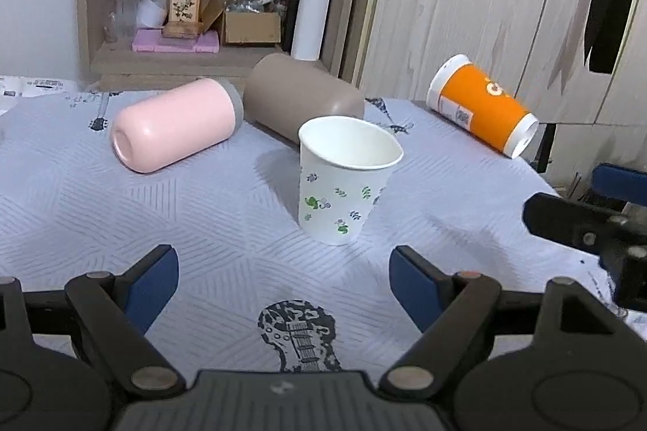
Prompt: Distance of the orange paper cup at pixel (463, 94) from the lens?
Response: 500 millimeters

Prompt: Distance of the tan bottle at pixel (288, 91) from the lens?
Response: 411 millimeters

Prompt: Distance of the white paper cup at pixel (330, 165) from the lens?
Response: 284 millimeters

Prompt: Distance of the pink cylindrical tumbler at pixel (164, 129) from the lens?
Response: 351 millimeters

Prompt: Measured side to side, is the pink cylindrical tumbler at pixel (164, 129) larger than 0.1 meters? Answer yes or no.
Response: no

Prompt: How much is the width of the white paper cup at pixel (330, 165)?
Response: 63 millimeters

